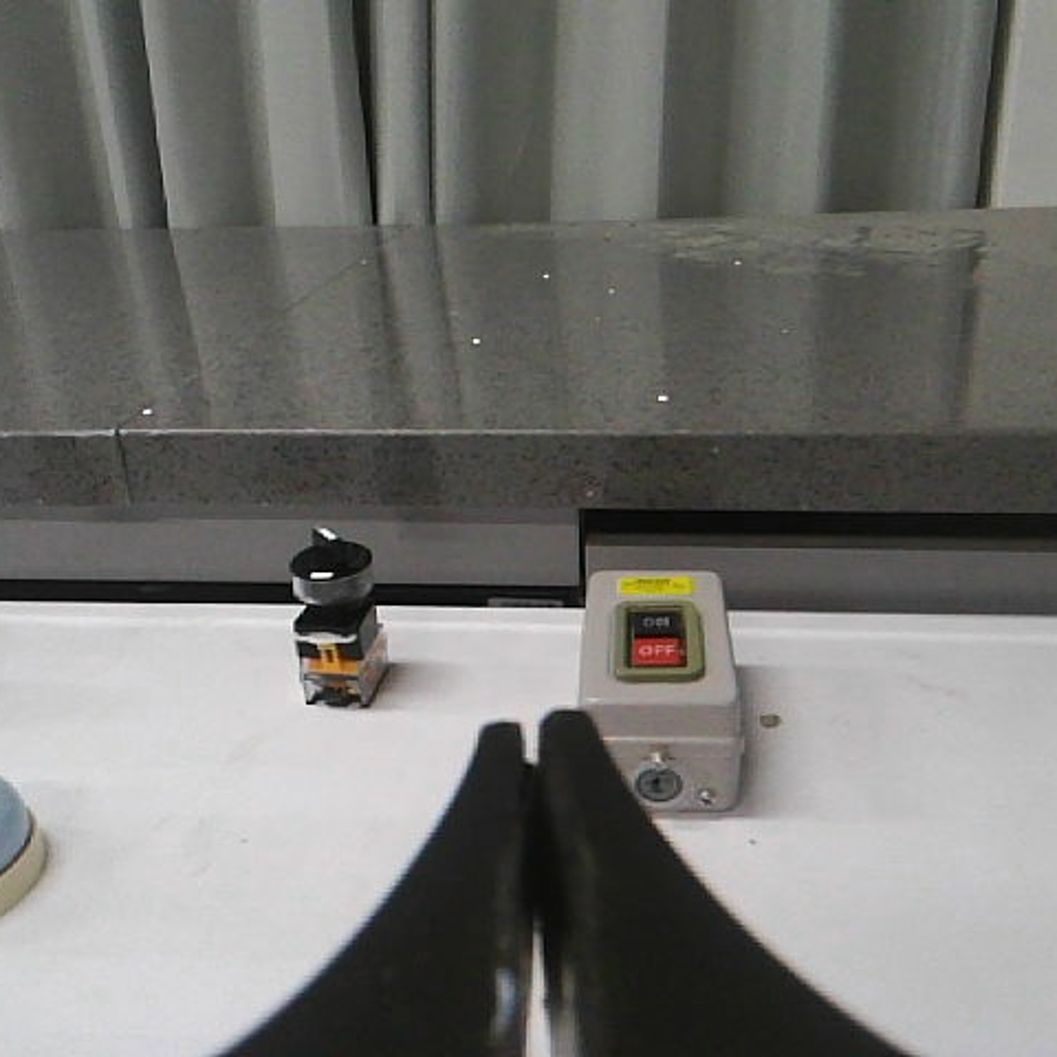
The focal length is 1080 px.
Can the hand, opened 0.13 m, get around the grey switch box? Answer yes or no. -> yes
how far away is the grey switch box from the camera in this shot
Give it in m. Just the number. -> 0.383
